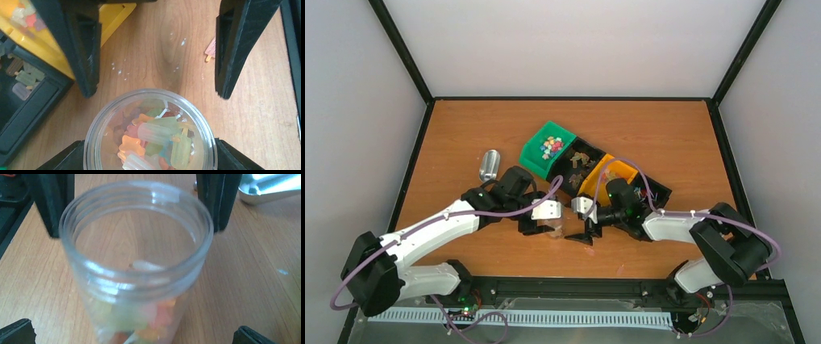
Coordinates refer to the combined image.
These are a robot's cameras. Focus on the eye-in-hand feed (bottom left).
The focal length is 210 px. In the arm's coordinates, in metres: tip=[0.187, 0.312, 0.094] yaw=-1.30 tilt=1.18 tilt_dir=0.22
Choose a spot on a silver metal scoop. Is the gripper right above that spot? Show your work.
Silver metal scoop: pixel (272, 180)
Spot straight below the gripper: (135, 335)
Offset right in the image ≈ 0.214 m
Offset up in the image ≈ 0.265 m
Image right, in the arm's axes = (cos(yaw), sin(yaw)) = (cos(-1.30), sin(-1.30)) = (0.267, -0.964)
Image up, in the arm's axes = (-sin(yaw), cos(yaw)) = (0.964, 0.267)
Move = offset right × image right + offset up × image up = 0.214 × (0.267, -0.964) + 0.265 × (0.964, 0.267) = (0.313, -0.136) m
Goal = tip + move = (0.187, 0.312) + (0.313, -0.136) = (0.500, 0.176) m
Length of the move = √(0.313² + (-0.136)²) = 0.341 m
Lined up (within 0.02 m)? 0.341 ≥ 0.02, so no
